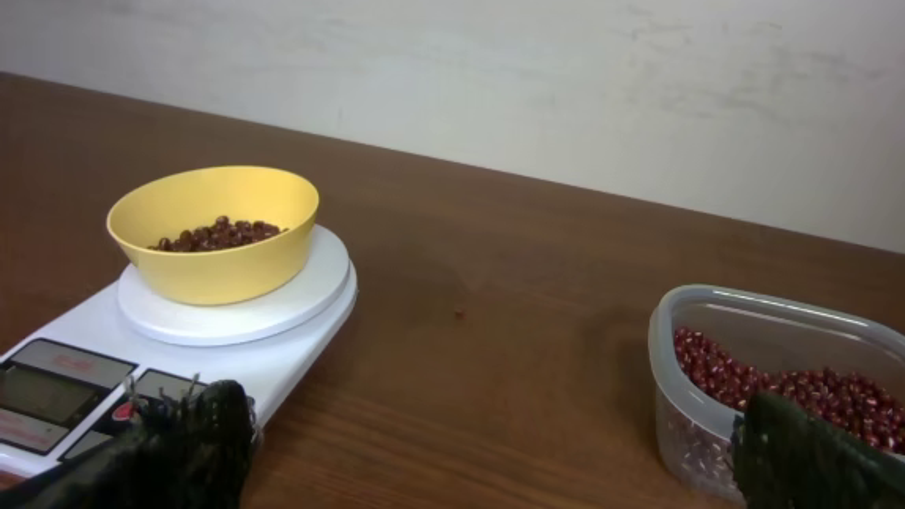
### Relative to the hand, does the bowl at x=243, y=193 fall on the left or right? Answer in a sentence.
The bowl at x=243, y=193 lies to the gripper's left.

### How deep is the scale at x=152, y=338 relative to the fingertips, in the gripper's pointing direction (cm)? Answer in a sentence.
Measured along the approach axis, the fingertips are short of the scale at x=152, y=338 by 16.7 cm.

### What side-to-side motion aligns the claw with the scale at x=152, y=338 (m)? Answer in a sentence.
With respect to the gripper tips, the lateral displacement of the scale at x=152, y=338 is 0.203 m left.

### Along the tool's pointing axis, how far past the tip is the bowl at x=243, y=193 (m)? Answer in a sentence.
In the gripper's forward direction, the gap from the tips to the bowl at x=243, y=193 measures 0.278 m.

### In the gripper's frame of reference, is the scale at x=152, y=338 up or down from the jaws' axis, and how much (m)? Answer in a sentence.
In gripper coordinates, the vertical correction needed to align with the scale at x=152, y=338 is 0.111 m down.

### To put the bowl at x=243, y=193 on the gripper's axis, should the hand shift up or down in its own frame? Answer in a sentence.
In the gripper's own frame, pointing straight at the bowl at x=243, y=193 requires the gripper to move down.

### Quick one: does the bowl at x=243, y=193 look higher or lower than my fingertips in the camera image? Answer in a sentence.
The bowl at x=243, y=193 is higher in the camera image.

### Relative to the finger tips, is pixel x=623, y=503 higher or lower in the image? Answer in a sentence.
In the image, pixel x=623, y=503 appears lower than the finger tips.

